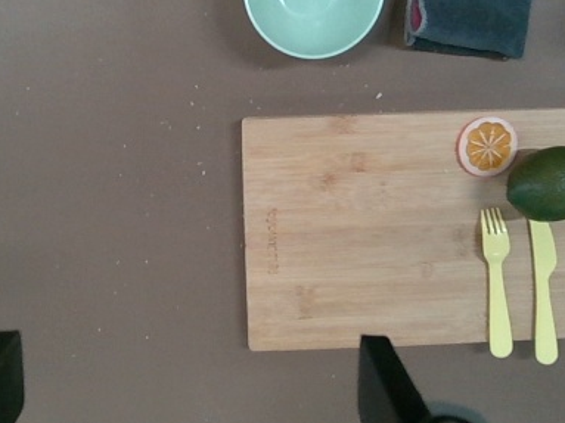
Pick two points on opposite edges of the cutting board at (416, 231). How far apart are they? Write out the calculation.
Physical size ≈ 23.5 cm
Endpoints: (412, 114), (420, 344)
Size in the image = √((420 − 412)² + (344 − 114)²) = 230 px
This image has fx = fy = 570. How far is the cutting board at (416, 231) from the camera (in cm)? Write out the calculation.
Distance = focal length × physical size ÷ size in the image = 570 × 23.5 ÷ 230 = 58.2 cm
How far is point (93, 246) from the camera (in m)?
0.57
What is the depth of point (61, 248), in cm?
57.2
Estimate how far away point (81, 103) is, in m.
0.55
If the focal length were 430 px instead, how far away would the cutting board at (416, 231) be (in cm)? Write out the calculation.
Distance = focal length × physical size ÷ size in the image = 430 × 23.5 ÷ 230 = 43.9 cm
